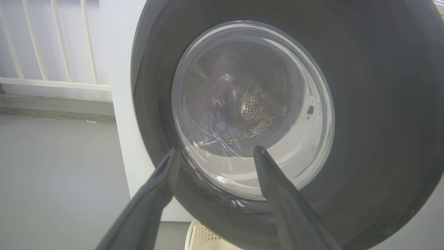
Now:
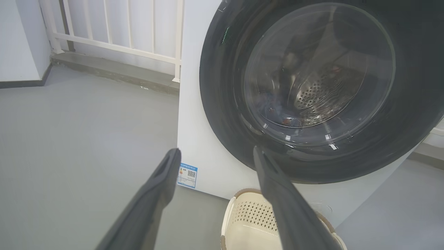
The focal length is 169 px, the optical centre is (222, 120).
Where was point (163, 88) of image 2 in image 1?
[112, 118]
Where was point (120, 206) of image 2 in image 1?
out of view
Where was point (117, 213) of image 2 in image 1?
out of view
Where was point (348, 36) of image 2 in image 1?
[268, 53]
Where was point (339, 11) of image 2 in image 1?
[256, 33]
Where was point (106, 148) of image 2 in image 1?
[52, 200]
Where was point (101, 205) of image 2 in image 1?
out of view
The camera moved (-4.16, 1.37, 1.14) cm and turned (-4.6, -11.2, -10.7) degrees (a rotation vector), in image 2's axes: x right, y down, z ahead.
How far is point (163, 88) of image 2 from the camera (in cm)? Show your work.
Same point in image 1: (112, 118)
Lens distortion: small
Corrected for the turn = (112, 118) rotated by (4.6, 11.2, 10.7) degrees = (157, 90)
Shift in x = 157 - 163 = -6 px, too small to triangulate
Depth by eye ≈ 107.0 cm
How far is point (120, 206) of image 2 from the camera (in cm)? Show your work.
Same point in image 1: out of view, so can't triangulate
Depth by eye ≈ 46.3 cm
